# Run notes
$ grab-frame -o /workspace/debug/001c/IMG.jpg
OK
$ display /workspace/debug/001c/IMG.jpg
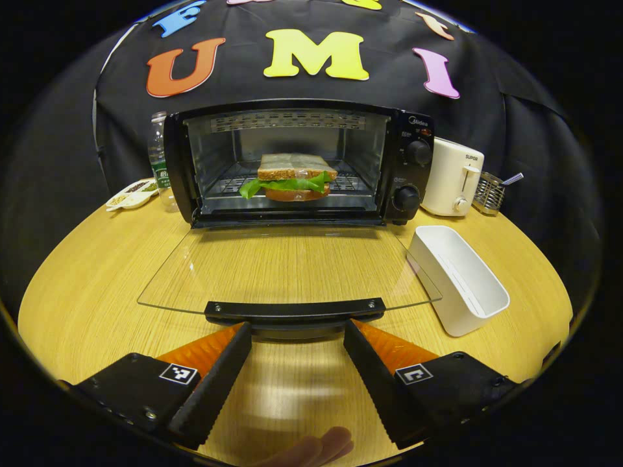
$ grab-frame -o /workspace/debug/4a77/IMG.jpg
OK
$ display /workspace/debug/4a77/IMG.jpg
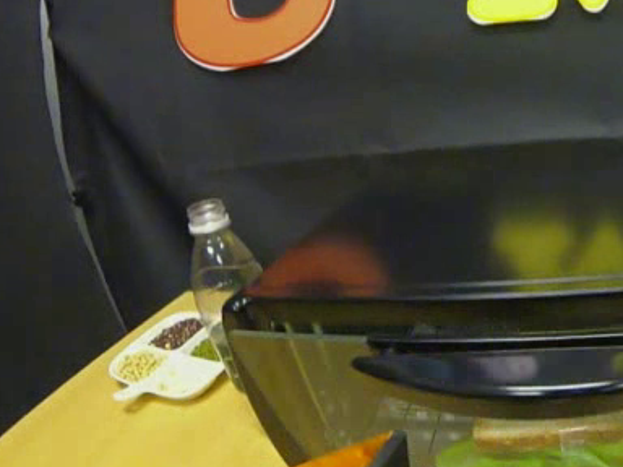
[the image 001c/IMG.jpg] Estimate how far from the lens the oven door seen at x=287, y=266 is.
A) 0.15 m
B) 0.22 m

B)

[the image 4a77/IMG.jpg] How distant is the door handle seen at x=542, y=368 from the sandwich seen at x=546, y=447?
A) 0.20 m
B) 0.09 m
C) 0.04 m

B)

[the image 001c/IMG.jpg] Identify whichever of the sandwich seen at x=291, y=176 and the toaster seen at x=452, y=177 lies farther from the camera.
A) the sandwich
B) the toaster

B)

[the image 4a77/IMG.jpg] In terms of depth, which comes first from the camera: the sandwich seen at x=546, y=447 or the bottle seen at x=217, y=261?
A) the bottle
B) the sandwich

B)

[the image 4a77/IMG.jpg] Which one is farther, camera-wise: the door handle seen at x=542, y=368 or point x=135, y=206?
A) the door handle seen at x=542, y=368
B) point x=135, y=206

B)

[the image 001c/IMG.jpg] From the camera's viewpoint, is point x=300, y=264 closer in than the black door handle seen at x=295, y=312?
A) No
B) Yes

A)

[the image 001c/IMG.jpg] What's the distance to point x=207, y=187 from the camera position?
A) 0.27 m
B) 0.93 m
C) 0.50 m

A)

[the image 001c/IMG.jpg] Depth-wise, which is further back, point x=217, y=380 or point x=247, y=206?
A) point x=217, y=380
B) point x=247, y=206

B)

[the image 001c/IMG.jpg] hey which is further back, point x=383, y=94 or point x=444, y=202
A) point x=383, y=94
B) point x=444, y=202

A)

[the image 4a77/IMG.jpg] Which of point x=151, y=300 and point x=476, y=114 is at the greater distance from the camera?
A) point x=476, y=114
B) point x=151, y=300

B)

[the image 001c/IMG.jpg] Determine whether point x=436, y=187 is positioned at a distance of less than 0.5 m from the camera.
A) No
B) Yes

B)

